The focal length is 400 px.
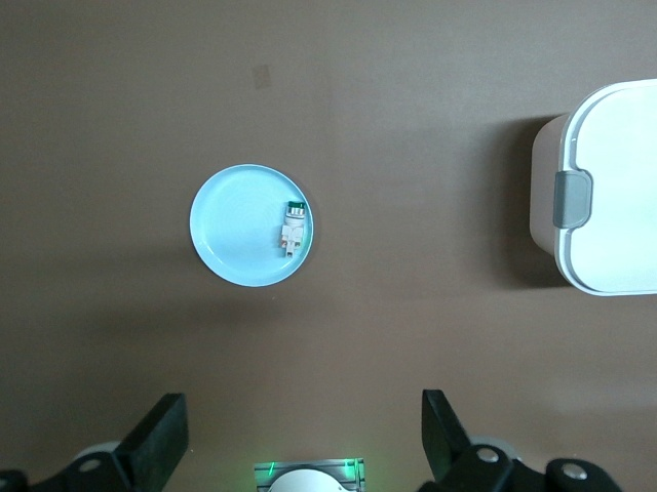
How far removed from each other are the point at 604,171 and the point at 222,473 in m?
0.76

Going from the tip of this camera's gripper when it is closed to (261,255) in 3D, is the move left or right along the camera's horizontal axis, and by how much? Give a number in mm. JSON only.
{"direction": "left", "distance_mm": 99}

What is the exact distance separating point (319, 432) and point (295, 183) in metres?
0.43

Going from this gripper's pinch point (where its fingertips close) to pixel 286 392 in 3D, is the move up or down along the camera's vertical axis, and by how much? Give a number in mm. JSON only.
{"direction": "down", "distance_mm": 179}

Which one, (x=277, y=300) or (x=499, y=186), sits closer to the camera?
(x=499, y=186)

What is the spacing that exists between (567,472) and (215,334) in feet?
2.02

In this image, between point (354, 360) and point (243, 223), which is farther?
point (354, 360)

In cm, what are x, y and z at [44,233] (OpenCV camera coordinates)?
(-45.1, -2.7, 61.9)

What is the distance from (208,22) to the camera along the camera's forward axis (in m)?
0.54

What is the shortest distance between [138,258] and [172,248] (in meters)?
0.06

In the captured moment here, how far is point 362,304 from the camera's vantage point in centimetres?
63.4

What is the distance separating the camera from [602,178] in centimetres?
43.1

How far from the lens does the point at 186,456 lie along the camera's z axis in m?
0.71

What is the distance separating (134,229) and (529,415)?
718 millimetres

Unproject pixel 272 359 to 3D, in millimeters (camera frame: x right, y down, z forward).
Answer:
(-99, 182, 660)

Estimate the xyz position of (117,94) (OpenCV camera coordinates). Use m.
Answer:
(-0.309, -0.224, 0.569)

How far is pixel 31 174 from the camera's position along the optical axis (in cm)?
59.8

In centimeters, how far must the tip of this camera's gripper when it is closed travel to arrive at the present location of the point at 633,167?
45.4

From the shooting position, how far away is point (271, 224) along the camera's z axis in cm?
60.5

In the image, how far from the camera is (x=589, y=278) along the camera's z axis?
0.46 metres

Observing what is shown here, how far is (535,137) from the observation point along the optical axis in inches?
22.37

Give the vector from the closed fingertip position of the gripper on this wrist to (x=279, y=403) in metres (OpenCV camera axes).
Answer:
(-0.079, 0.201, 0.516)

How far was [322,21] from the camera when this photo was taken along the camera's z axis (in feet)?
1.77

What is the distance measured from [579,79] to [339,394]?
0.60m

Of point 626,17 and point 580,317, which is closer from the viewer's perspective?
point 626,17
